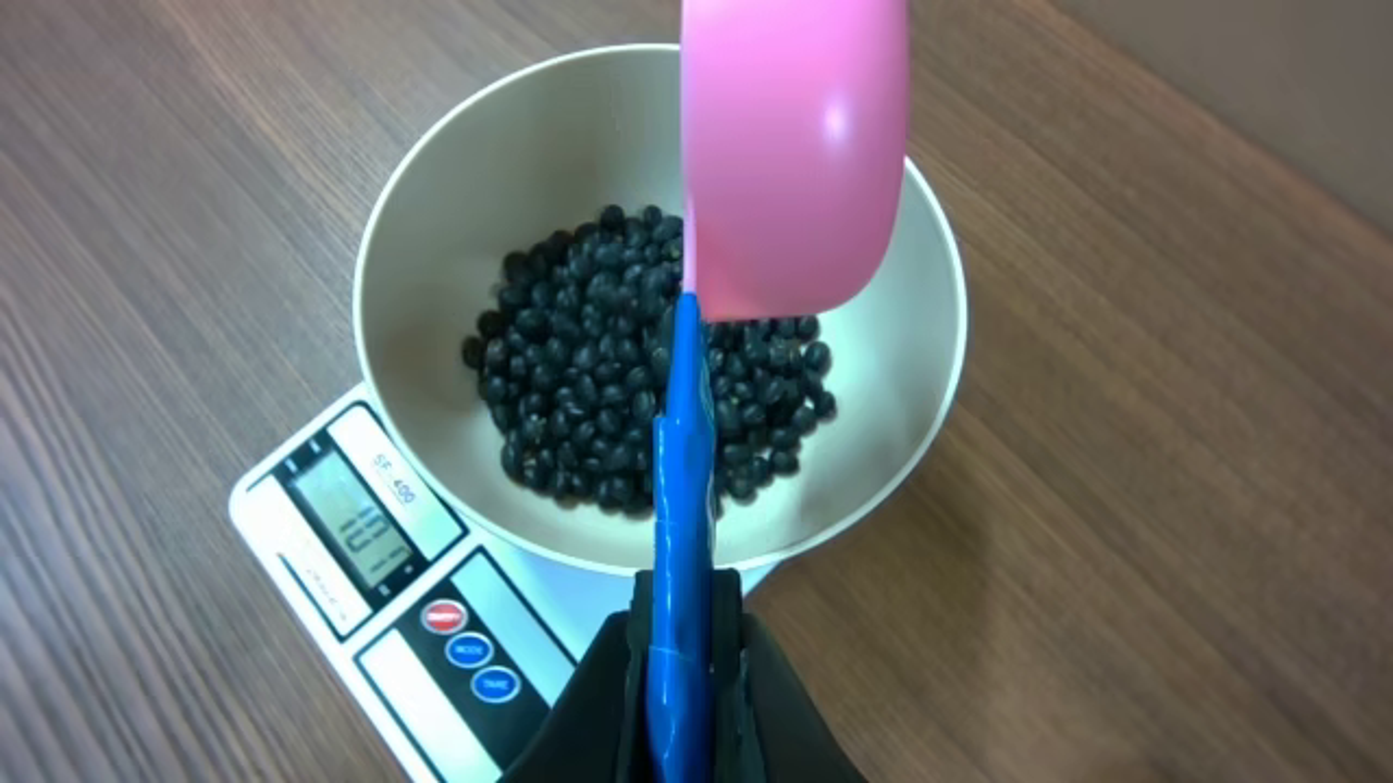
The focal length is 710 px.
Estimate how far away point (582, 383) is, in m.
0.23
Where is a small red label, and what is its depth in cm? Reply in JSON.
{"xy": [442, 616], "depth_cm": 23.6}
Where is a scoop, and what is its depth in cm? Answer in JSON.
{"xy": [795, 64], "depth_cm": 10.7}
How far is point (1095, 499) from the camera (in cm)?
28.2
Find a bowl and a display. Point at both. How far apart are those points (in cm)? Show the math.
Bowl: pixel (553, 148), depth: about 24.3 cm
Display: pixel (364, 536), depth: about 24.5 cm
Offset in the image plane: about 15.0 cm
Depth offset = 24.5 - 24.3 = 0.2 cm
Total distance = sqrt(offset in the image plane^2 + depth offset^2) = sqrt(15.0^2 + 0.2^2) = 15.0 cm
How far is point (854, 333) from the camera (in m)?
0.25
